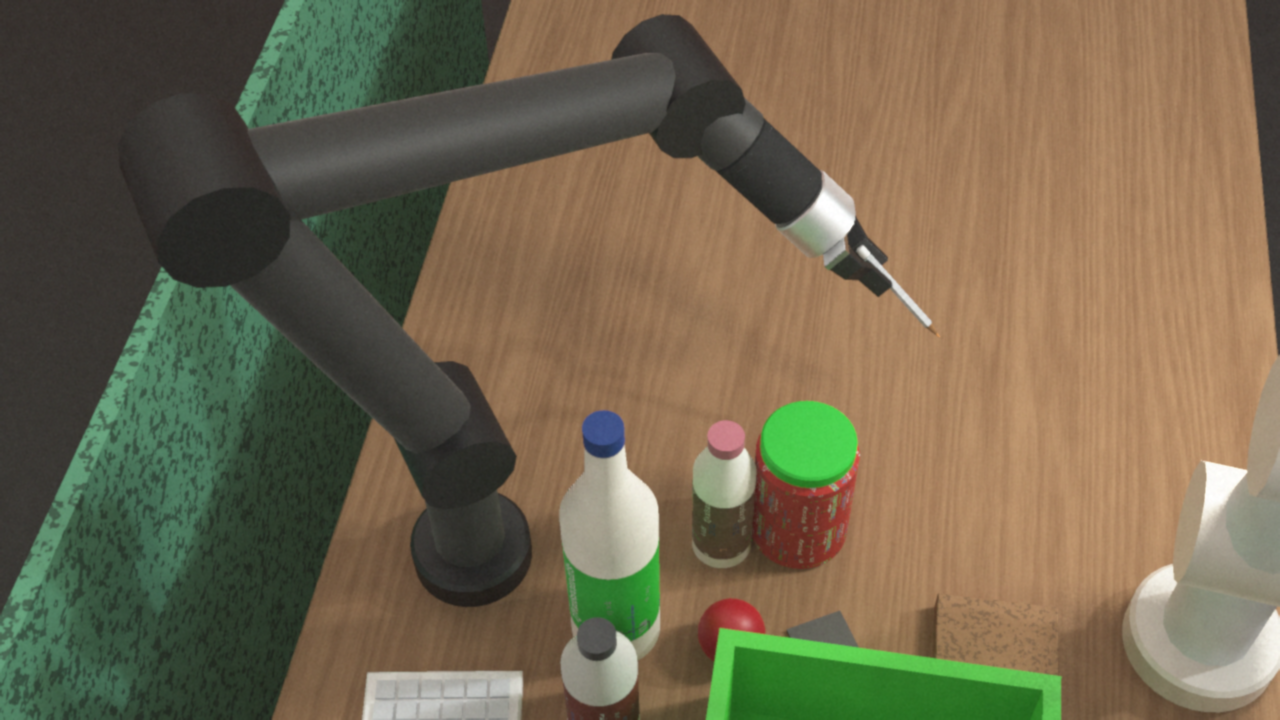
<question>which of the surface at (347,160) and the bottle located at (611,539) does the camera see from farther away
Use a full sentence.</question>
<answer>In this photo, of the surface at (347,160) and the bottle located at (611,539), the more distant one is the bottle located at (611,539).</answer>
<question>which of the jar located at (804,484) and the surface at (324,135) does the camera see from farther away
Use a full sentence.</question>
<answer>In this photo, of the jar located at (804,484) and the surface at (324,135), the more distant one is the jar located at (804,484).</answer>
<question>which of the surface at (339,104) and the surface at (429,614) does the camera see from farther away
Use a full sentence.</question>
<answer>In this photo, of the surface at (339,104) and the surface at (429,614), the more distant one is the surface at (339,104).</answer>
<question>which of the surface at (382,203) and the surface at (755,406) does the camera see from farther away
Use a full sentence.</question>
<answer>In this photo, of the surface at (382,203) and the surface at (755,406), the more distant one is the surface at (382,203).</answer>
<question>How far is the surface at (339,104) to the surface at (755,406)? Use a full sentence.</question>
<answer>A straight line from the surface at (339,104) to the surface at (755,406) would be 0.66 metres long.</answer>
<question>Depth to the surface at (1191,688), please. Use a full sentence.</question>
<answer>The range from the camera to the surface at (1191,688) is 1.27 metres.</answer>
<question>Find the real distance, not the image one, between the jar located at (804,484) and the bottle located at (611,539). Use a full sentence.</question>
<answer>The distance from the jar located at (804,484) to the bottle located at (611,539) is 0.19 metres.</answer>
